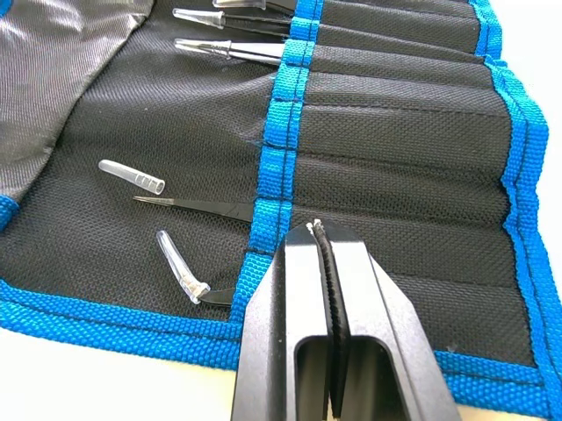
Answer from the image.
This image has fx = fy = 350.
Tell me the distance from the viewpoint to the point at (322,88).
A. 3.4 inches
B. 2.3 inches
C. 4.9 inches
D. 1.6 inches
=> C. 4.9 inches
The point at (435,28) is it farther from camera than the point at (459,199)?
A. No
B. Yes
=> B. Yes
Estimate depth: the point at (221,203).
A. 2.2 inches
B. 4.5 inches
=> B. 4.5 inches
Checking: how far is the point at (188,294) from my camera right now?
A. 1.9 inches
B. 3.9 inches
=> B. 3.9 inches
